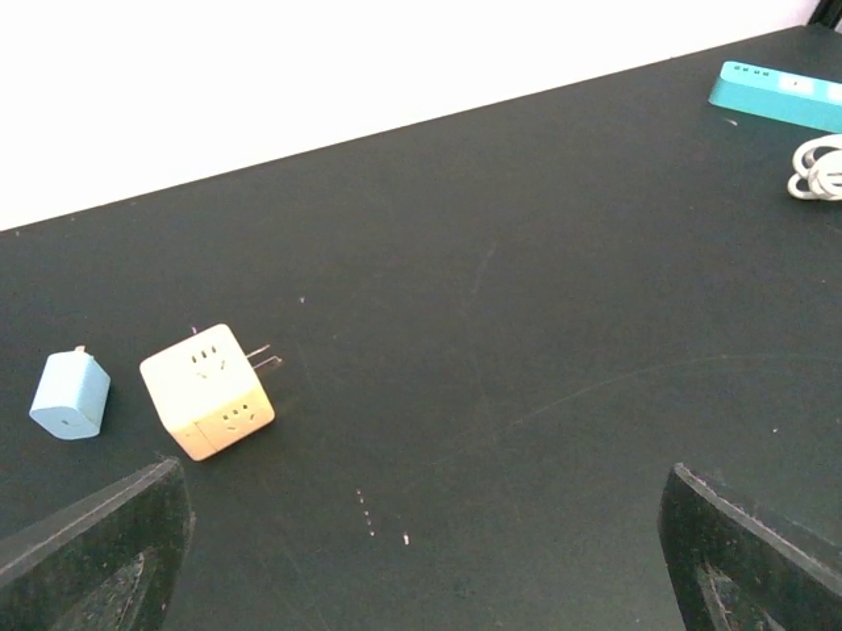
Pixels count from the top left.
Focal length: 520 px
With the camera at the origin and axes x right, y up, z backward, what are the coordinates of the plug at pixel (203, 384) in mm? [-130, -39, -305]
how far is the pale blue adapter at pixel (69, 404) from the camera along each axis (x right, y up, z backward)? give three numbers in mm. [-217, -52, -314]
